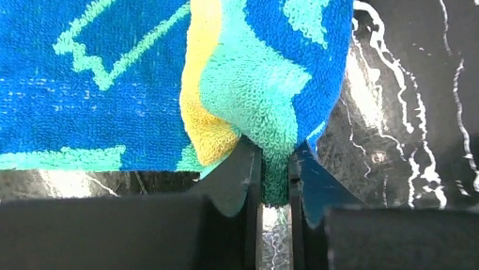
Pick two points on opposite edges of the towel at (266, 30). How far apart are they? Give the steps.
Actual span ≈ 6.3 cm
Opposite edges: (190, 25), (349, 36)
Span in the image = sqrt((349 - 190)^2 + (36 - 25)^2) = 159 px
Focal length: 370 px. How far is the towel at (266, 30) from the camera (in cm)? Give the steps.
Distance = focal length * actual span / span in the image = 370 * 6.3 / 159 = 14.7 cm
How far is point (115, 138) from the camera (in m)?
0.15
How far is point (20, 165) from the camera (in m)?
0.14
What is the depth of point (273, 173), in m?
0.12
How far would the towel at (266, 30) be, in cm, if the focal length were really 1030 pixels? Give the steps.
Distance = focal length * actual span / span in the image = 1030 * 6.3 / 159 = 40.8 cm
